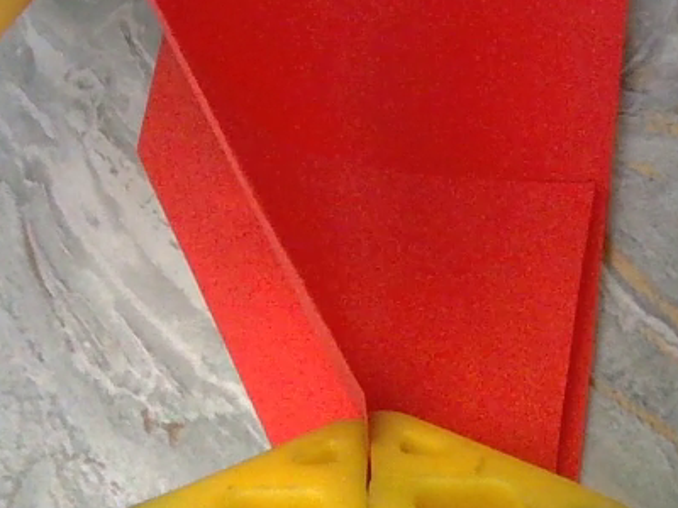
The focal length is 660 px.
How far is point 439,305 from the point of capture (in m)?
0.094

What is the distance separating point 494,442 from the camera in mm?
88

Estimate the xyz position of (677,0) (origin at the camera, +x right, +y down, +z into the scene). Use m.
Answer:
(0.044, -0.033, 0.081)

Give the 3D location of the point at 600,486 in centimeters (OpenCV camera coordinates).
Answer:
(3.2, 2.9, 8.3)

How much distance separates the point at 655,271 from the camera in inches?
3.17

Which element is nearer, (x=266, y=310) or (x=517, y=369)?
(x=517, y=369)

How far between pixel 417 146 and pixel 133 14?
0.087 metres

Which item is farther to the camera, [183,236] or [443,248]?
[183,236]

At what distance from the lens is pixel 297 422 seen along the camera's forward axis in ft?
0.359

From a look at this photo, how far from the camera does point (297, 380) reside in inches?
4.34

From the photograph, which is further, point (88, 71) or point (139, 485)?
point (88, 71)

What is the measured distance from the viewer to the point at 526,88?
9.0 centimetres

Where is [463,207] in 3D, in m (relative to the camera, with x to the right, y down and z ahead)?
(0.018, -0.007, 0.094)

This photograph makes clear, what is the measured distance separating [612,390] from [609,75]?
0.134 feet

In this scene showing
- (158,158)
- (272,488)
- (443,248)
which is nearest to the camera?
(272,488)

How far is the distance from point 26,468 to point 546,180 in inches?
5.22

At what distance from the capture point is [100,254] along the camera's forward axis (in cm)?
14.7

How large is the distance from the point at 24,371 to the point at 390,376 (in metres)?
0.103

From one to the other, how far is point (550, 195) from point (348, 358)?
38mm

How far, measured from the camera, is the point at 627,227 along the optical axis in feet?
0.272

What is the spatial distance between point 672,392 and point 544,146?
35mm

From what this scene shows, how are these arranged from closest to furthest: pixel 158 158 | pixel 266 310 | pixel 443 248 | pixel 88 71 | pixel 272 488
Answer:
pixel 272 488, pixel 443 248, pixel 266 310, pixel 158 158, pixel 88 71

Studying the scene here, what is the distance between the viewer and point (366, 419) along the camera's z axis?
0.092m
